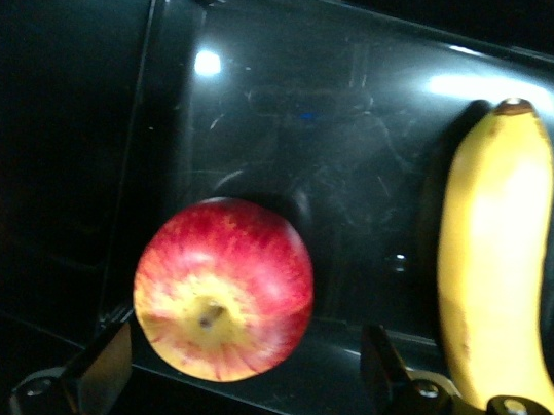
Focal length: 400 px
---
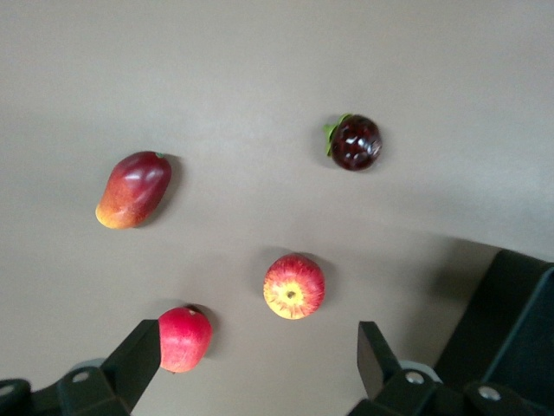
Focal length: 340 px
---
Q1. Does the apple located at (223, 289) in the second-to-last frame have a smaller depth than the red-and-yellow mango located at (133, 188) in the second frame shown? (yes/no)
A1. Yes

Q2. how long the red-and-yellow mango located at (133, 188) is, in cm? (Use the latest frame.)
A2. 10.9 cm

